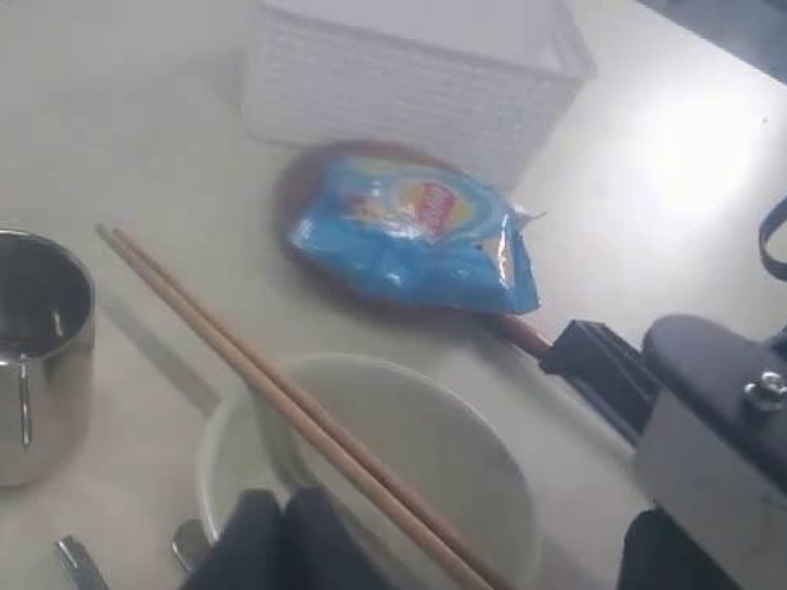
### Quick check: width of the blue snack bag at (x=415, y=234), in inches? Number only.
4.9

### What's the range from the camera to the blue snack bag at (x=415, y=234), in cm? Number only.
42.5

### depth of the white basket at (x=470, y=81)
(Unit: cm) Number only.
50.3

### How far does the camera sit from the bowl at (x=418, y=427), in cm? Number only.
36.6

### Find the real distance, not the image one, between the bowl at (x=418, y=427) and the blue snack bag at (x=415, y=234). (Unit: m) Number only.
0.115

